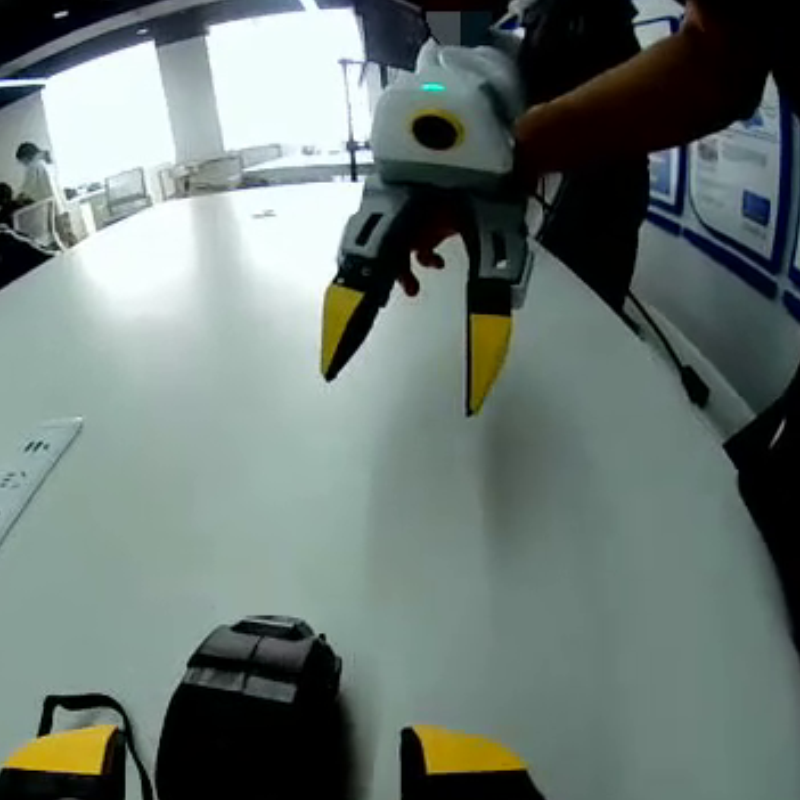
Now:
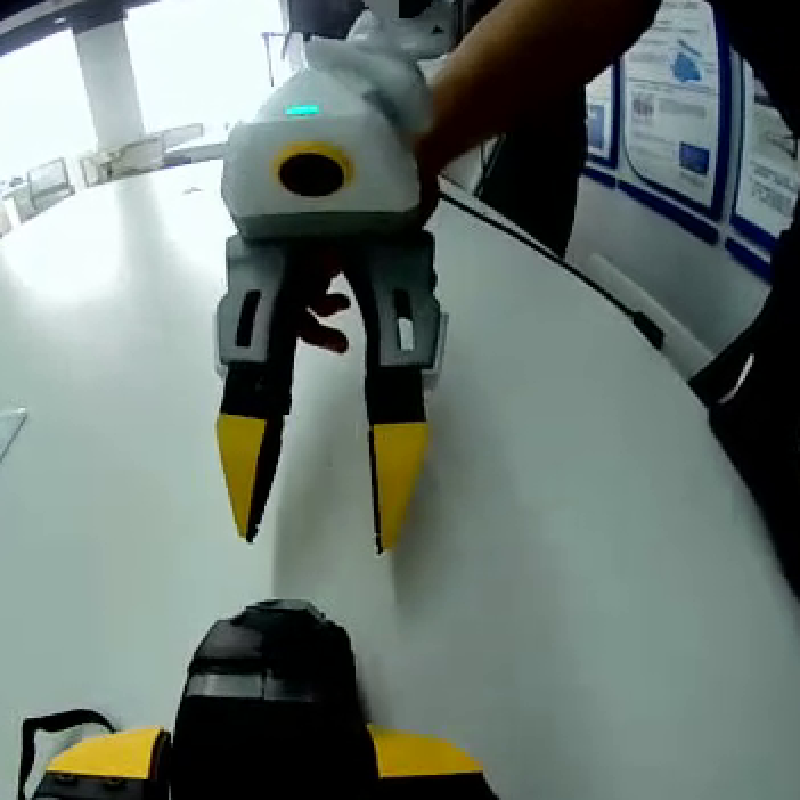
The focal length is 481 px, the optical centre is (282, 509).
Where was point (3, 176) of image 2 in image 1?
[81, 181]
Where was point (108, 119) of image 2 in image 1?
[187, 133]
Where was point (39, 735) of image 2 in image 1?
[58, 711]
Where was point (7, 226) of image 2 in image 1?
[83, 232]
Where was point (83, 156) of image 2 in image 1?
[161, 167]
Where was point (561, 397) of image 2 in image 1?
[593, 449]
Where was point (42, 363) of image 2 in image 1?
[104, 375]
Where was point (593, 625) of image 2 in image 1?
[588, 674]
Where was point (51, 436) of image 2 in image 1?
[106, 445]
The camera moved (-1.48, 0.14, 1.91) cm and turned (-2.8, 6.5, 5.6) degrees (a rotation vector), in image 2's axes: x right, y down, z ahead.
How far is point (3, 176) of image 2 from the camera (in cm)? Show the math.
Match in image 1: (81, 181)
Lens distortion: too large to triangulate
Estimated depth: about 353.1 cm
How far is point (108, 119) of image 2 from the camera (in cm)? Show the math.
Match in image 1: (187, 133)
Lens distortion: too large to triangulate
Estimated depth: about 368.2 cm
